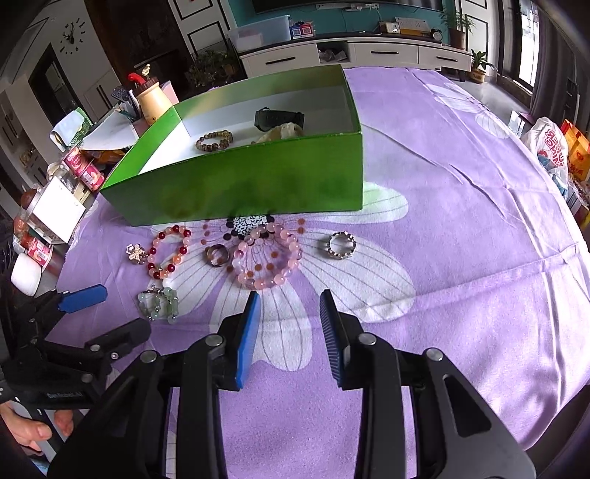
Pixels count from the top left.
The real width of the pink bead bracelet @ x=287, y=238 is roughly 5 cm.
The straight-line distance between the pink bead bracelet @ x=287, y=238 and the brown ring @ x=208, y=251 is 7 cm.
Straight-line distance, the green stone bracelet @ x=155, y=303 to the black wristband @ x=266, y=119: 23 cm.
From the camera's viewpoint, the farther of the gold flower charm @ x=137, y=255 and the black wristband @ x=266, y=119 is the black wristband.
